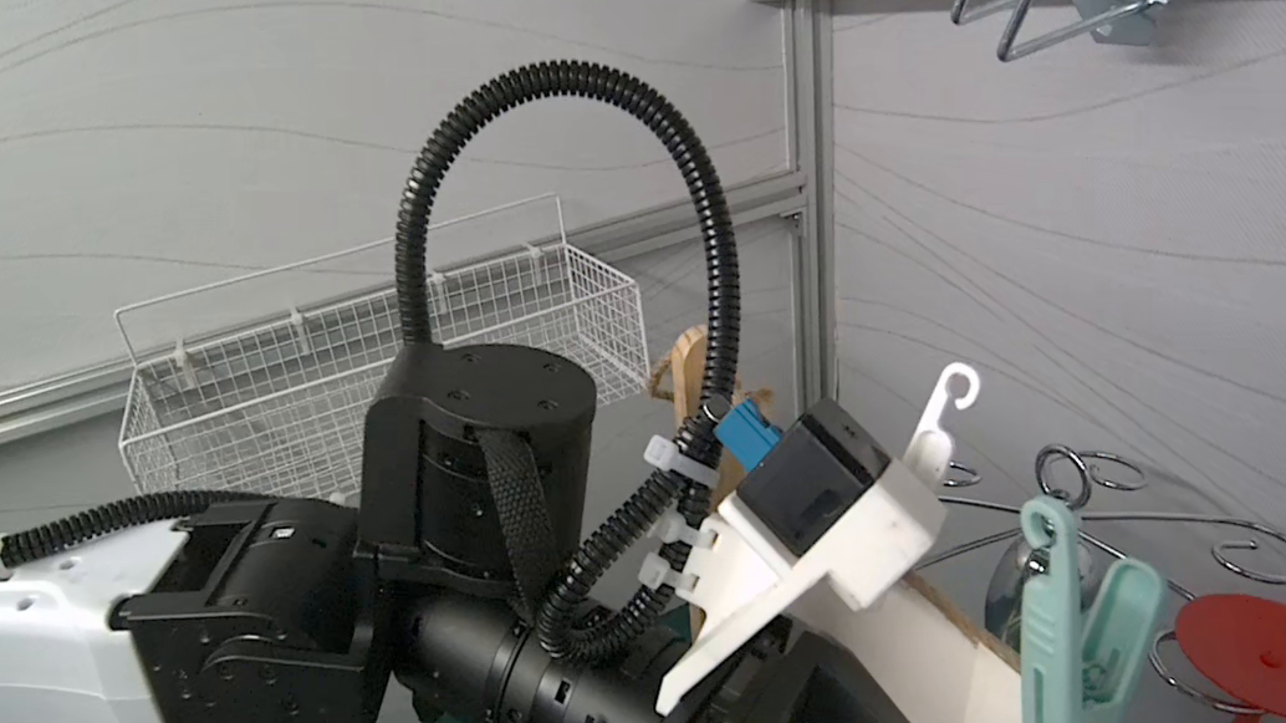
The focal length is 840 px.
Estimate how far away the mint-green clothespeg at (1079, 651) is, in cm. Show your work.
True size ≈ 2.9 cm
Edge pixels: (1020, 651), (1144, 652)
Apparent size = √((1144 - 1020)² + (652 - 651)²) = 124 px
Depth = focal length · true size / apparent size = 840 · 2.9 / 124 = 19.6 cm
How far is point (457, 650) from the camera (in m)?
0.29
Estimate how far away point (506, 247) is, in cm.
72.7
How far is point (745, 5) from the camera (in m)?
0.74
